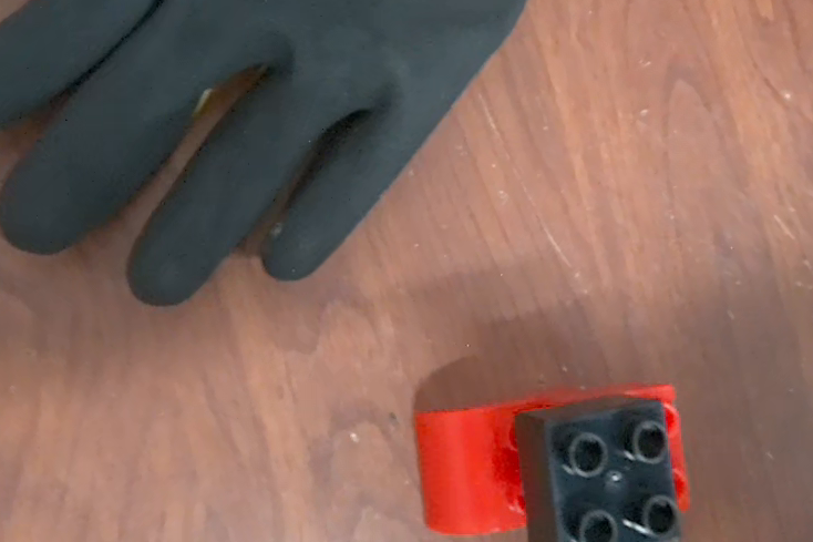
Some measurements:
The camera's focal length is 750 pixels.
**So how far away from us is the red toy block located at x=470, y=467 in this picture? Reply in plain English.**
The camera is 205 millimeters from the red toy block located at x=470, y=467.

